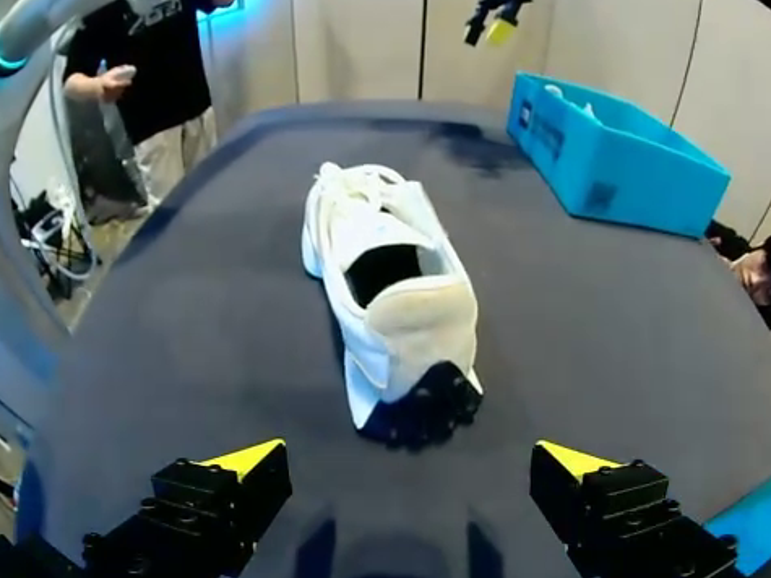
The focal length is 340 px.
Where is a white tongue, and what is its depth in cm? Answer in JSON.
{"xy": [380, 231], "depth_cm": 21.5}
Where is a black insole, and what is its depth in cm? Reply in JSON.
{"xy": [383, 265], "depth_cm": 22.1}
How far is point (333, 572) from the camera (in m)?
0.165
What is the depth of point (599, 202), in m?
0.401
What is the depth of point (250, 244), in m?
0.357
